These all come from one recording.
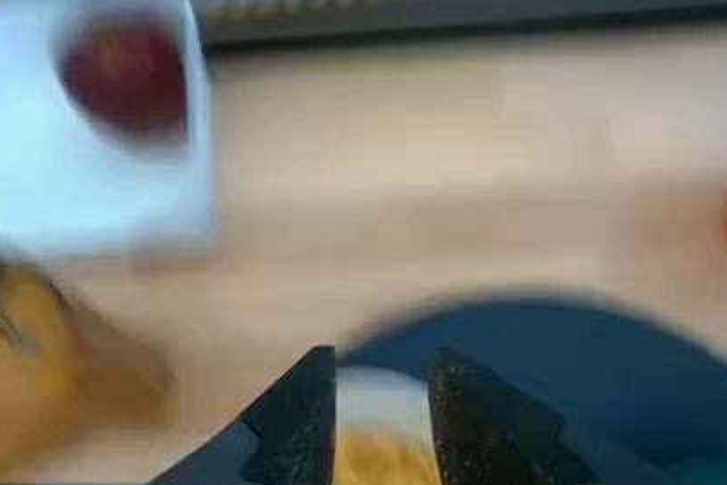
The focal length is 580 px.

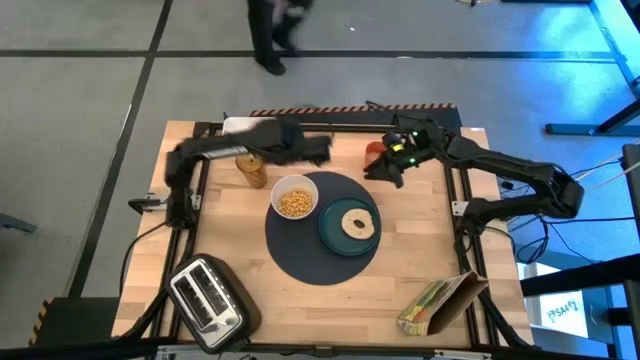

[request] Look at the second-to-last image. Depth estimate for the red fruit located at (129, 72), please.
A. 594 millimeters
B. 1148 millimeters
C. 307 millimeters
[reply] C
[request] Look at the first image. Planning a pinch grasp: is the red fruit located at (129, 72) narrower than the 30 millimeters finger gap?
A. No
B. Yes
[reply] A
